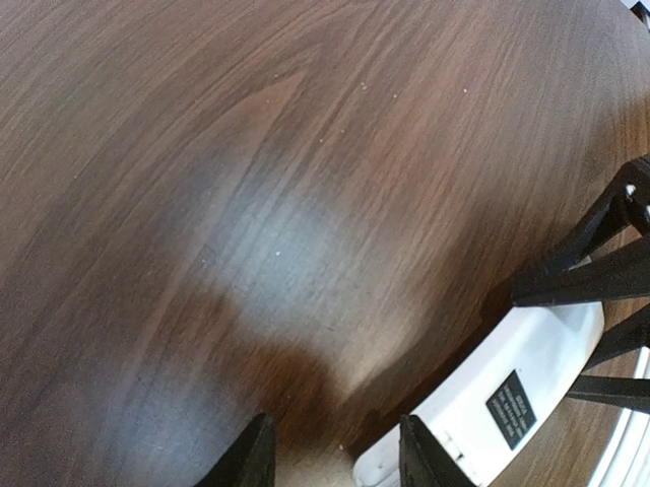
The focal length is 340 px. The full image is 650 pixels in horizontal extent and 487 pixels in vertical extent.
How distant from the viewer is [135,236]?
12.7 cm

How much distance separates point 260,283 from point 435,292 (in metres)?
0.073

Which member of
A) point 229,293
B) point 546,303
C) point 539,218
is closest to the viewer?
point 546,303

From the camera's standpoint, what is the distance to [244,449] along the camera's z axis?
7.1cm

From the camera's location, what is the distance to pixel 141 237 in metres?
0.127

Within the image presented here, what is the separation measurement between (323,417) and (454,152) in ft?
0.445

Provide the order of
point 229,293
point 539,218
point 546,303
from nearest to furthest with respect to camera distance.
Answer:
point 546,303 → point 229,293 → point 539,218

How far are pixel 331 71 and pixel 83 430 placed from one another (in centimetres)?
20.6

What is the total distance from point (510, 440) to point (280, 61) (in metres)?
0.201

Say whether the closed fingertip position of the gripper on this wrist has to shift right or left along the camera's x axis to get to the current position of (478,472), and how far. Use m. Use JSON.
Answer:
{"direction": "right", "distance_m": 0.054}

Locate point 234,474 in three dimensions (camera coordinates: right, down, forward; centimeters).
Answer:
(-2.1, 4.8, 6.1)

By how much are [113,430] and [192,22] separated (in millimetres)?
210

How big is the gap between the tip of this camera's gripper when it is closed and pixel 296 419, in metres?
0.036

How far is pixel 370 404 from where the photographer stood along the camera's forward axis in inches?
5.07

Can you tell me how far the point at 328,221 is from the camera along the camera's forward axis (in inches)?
5.54

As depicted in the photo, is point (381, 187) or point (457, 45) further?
point (457, 45)

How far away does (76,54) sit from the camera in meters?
0.138

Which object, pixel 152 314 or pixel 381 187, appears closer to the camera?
pixel 152 314

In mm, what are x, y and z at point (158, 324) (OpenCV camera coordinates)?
(-70, 28, 122)

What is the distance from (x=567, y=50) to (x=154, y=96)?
30.1 centimetres

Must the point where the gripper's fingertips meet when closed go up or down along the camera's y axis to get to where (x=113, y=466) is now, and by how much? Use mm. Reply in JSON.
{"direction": "down", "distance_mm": 38}

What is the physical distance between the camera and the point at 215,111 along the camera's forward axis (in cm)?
14.3

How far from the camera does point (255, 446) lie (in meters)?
0.073

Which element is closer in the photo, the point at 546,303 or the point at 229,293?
the point at 546,303

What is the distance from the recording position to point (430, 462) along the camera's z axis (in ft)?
0.212

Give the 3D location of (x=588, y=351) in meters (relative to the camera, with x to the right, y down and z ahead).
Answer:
(0.117, 0.045, 0.123)

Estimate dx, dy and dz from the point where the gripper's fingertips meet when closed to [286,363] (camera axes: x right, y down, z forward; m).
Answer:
(-0.019, -0.010, 0.034)
